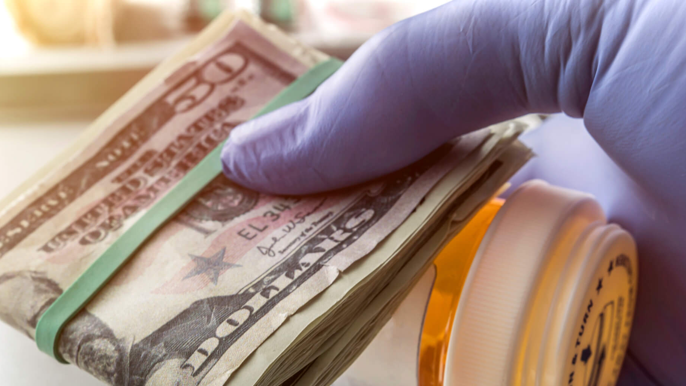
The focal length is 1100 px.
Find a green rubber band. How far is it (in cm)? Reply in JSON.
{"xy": [154, 222], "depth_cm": 19.9}
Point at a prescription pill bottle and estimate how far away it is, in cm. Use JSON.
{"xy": [510, 332], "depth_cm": 18.6}
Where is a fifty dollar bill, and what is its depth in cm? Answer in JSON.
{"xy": [223, 250], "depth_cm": 19.2}
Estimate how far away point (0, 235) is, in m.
0.20
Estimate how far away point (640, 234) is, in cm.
20.5
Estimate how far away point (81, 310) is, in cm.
18.6
